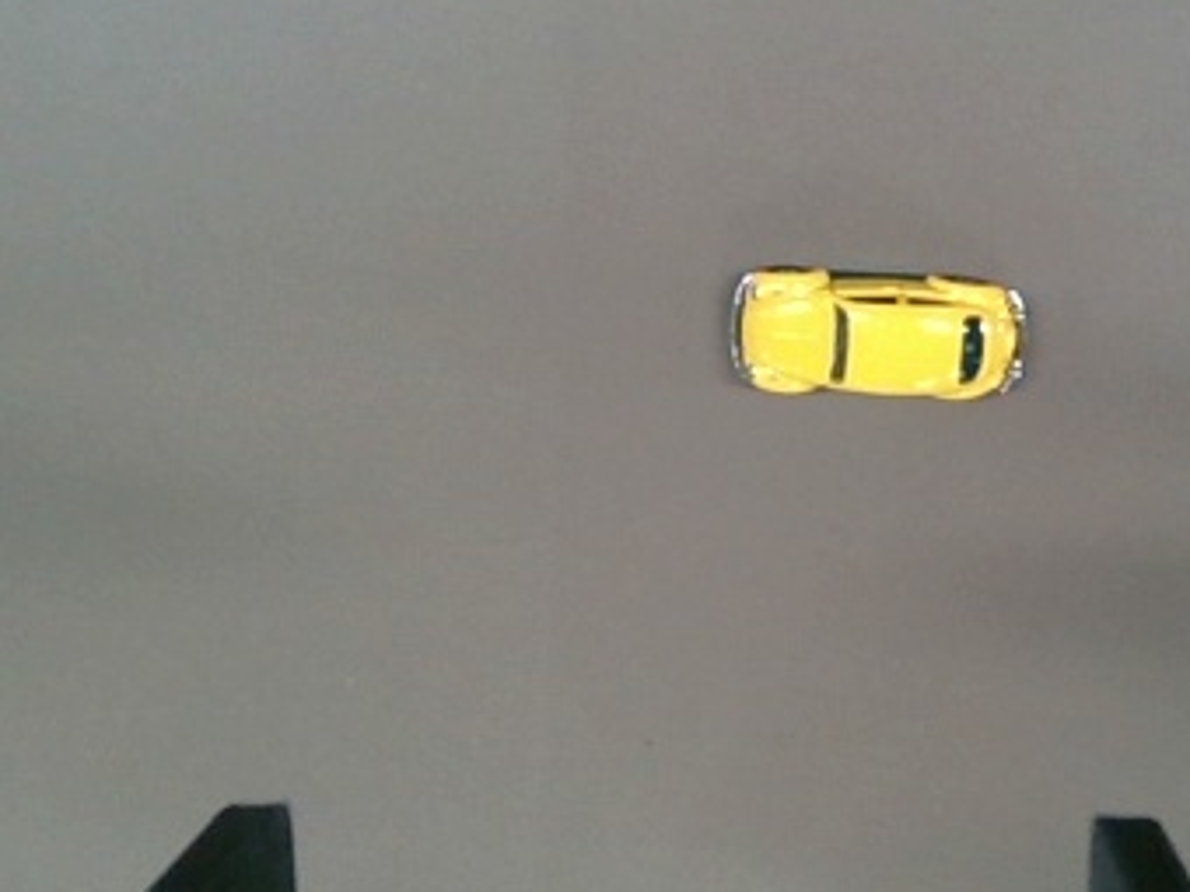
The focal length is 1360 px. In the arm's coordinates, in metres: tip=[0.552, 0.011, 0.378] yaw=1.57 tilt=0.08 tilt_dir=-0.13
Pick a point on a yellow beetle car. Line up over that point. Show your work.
Yellow beetle car: pixel (810, 330)
Where the gripper would land: (764, 324)
Error right in the picture ≈ 0.018 m
Error up in the picture ≈ -0.001 m
Picture right, in the arm's axes = (cos(yaw), sin(yaw)) = (cos(1.57), sin(1.57)) = (0.001, 1.000)
Picture up, in the arm's axes = (-sin(yaw), cos(yaw)) = (-1.000, 0.001)
Move = error right × picture right + error up × picture up = 0.018 × (0.001, 1.000) + (-0.001) × (-1.000, 0.001) = (0.001, 0.018) m
Goal = tip + move = (0.552, 0.011) + (0.001, 0.018) = (0.553, 0.029) m
Distance to move = √(0.001² + 0.018²) = 0.018 m
Lined up already (within 0.02 m)? 0.018 < 0.02, so yes
